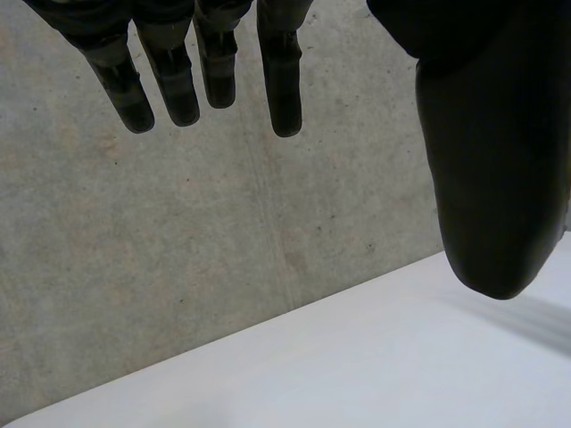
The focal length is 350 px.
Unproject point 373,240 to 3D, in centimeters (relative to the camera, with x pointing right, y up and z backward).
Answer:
(19.9, -5.3, -80.1)

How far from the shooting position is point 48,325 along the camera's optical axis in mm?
594

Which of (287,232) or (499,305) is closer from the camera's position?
(499,305)

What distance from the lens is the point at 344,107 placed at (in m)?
0.741

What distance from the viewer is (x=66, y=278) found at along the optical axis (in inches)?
23.45

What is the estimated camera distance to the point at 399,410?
1.389ft

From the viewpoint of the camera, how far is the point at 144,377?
62.6 cm

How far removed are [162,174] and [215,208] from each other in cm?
11.3

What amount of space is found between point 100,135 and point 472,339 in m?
0.679

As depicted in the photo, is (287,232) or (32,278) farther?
(287,232)

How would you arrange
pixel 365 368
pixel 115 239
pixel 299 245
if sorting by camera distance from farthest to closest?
pixel 299 245 > pixel 115 239 > pixel 365 368

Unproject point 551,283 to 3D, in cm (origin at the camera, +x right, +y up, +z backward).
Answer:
(46.9, -11.9, -61.3)

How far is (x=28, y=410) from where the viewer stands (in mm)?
595

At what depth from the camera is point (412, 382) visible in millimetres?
463

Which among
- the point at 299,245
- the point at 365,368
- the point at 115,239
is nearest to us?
the point at 365,368

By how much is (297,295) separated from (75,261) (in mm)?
425

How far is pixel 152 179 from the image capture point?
2.053 feet

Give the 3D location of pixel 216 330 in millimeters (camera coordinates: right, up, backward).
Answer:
(-139, -226, -695)

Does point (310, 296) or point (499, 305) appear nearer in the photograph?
point (499, 305)

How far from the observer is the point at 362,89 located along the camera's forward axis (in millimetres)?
751

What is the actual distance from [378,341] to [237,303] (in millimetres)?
285

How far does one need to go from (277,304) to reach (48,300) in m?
0.415

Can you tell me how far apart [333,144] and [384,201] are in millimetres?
184
